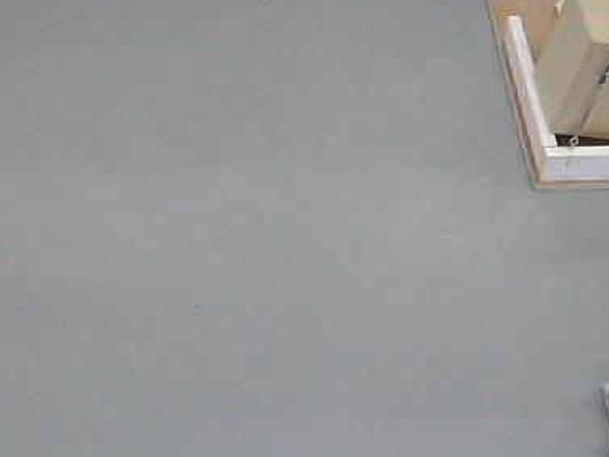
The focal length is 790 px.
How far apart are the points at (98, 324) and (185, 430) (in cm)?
31.2
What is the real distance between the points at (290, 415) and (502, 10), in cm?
137.8
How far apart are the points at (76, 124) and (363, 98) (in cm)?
72.9
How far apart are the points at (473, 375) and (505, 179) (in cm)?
53.8
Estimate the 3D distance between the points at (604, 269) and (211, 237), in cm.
83.8
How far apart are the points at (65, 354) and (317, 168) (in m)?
0.694
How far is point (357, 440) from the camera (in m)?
1.407
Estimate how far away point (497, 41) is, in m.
2.154
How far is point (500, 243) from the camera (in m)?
1.683
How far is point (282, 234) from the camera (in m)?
1.724
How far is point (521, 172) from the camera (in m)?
1.828
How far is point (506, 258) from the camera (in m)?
1.659
